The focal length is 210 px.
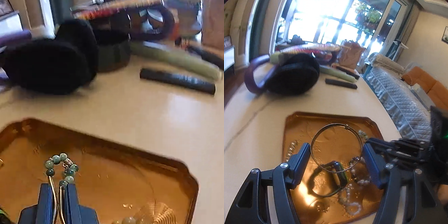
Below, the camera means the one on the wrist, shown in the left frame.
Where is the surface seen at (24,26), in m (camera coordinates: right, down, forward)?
(-0.672, -0.722, 1.513)

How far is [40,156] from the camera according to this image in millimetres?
241

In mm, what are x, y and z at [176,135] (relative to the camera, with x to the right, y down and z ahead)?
(89, 29, 275)

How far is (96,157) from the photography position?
0.241 metres

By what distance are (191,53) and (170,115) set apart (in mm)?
242

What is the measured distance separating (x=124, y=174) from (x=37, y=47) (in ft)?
0.641

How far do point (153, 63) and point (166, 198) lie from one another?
0.322 m

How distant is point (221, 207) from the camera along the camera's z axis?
0.188 metres

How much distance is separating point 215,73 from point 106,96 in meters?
0.240

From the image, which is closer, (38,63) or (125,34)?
(38,63)

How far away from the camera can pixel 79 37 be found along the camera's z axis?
307 millimetres

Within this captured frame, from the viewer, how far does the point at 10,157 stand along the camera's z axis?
0.773 ft

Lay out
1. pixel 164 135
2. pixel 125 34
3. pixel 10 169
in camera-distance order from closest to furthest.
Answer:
1. pixel 10 169
2. pixel 164 135
3. pixel 125 34

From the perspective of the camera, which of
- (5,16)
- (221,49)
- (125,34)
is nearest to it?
(125,34)

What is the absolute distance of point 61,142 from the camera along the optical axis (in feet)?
0.847

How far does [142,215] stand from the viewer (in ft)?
0.601

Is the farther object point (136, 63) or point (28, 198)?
point (136, 63)

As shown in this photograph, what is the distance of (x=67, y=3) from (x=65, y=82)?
186.2 centimetres

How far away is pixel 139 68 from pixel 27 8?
4.875 feet

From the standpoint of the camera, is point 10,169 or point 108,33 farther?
point 108,33

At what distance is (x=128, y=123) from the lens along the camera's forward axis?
293 millimetres

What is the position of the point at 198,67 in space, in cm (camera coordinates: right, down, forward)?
(18.5, -9.5, 41.1)

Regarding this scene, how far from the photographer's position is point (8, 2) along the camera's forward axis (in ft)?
4.382
